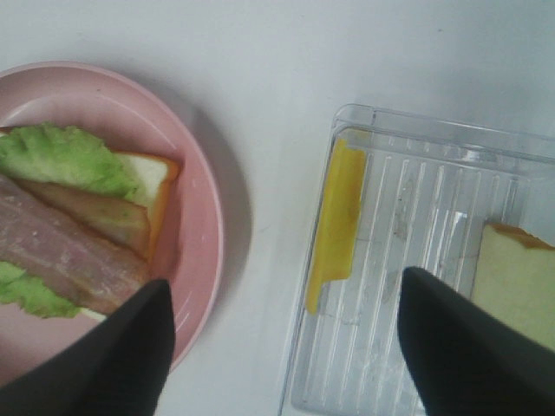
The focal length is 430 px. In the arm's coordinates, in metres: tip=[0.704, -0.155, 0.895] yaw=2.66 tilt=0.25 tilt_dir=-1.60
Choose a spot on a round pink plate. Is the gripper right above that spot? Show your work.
Round pink plate: at (89, 97)
Going straight down, the gripper lands at: (299, 206)
Gap right in the image ~ -0.134 m
Gap up in the image ~ 0.068 m
Image right, in the arm's axes = (cos(yaw), sin(yaw)) = (cos(2.66), sin(2.66)) = (-0.886, 0.463)
Image up, in the arm's axes = (-sin(yaw), cos(yaw)) = (-0.463, -0.886)
Move = gap right * image right + gap up * image up = -0.134 * (-0.886, 0.463) + 0.068 * (-0.463, -0.886) = (0.087, -0.122) m
Target = tip + move = (0.704, -0.155) + (0.087, -0.122) = (0.791, -0.277) m
Distance to move = sqrt(0.087**2 + (-0.122)**2) = 0.150 m
Lined up (within 0.02 m)? 0.150 >= 0.02, so no
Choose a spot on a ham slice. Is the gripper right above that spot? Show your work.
Ham slice: at (97, 273)
Going straight down, the gripper lands at: (299, 206)
Gap right in the image ~ -0.114 m
Gap up in the image ~ -0.035 m
Image right, in the arm's axes = (cos(yaw), sin(yaw)) = (cos(2.66), sin(2.66)) = (-0.886, 0.463)
Image up, in the arm's axes = (-sin(yaw), cos(yaw)) = (-0.463, -0.886)
Move = gap right * image right + gap up * image up = -0.114 * (-0.886, 0.463) + (-0.035) * (-0.463, -0.886) = (0.117, -0.022) m
Target = tip + move = (0.704, -0.155) + (0.117, -0.022) = (0.821, -0.177) m
Distance to move = sqrt(0.117**2 + (-0.022)**2) = 0.119 m
Lined up (within 0.02 m)? 0.119 >= 0.02, so no
